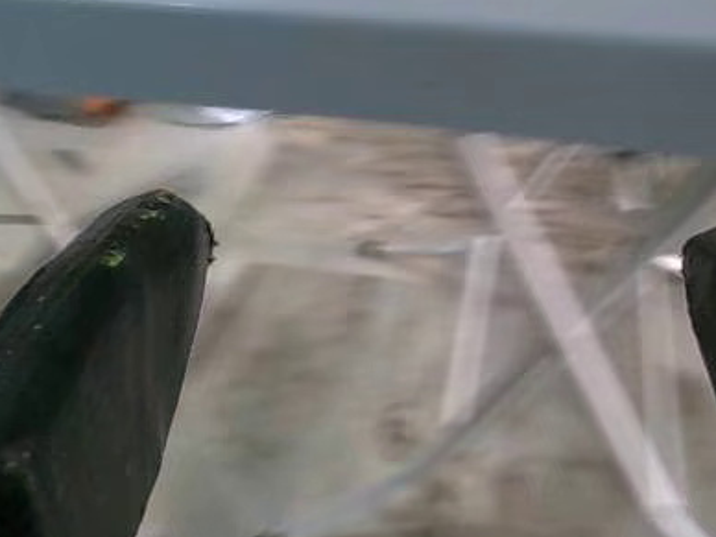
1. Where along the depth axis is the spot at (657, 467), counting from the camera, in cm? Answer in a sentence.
The spot at (657, 467) has a depth from the camera of 87.5cm.
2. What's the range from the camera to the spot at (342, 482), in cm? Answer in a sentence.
The distance between the lens and the spot at (342, 482) is 92.9cm.
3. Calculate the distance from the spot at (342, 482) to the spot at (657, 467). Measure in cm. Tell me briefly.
The spot at (342, 482) and the spot at (657, 467) are 37.4cm apart.
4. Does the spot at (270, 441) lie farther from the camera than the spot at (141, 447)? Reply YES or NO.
YES.
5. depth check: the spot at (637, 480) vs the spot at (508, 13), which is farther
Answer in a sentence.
Checking the spot at (637, 480) against the spot at (508, 13), the farther from the camera turns out to be the spot at (637, 480).
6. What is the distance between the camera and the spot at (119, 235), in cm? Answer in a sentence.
The distance from the camera to the spot at (119, 235) is 8.2cm.
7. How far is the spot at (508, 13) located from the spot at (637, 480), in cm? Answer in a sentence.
As the crow flies, the spot at (508, 13) to the spot at (637, 480) is 79.7cm.
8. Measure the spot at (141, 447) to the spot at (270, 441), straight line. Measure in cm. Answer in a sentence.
The actual distance between the spot at (141, 447) and the spot at (270, 441) is close to 92.3cm.
